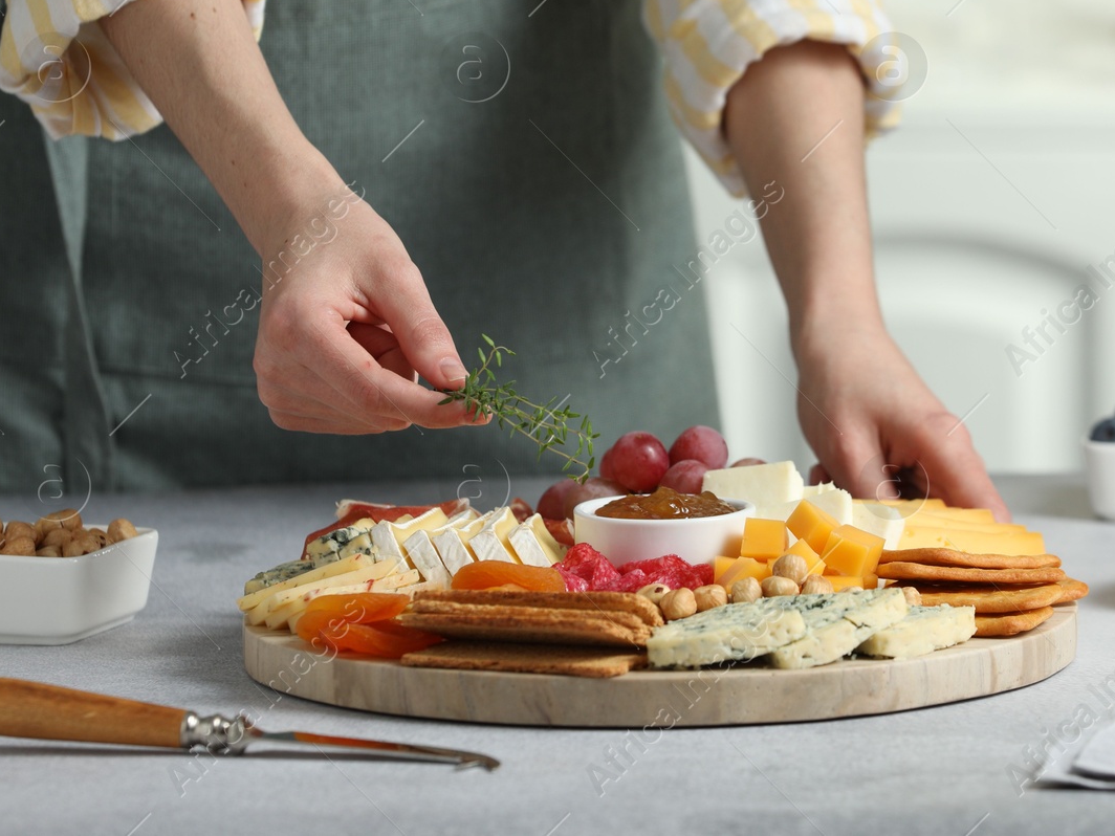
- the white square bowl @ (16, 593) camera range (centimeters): 99.7
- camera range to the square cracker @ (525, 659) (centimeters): 87.8
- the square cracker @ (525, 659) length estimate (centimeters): 8.9
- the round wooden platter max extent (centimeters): 29.8
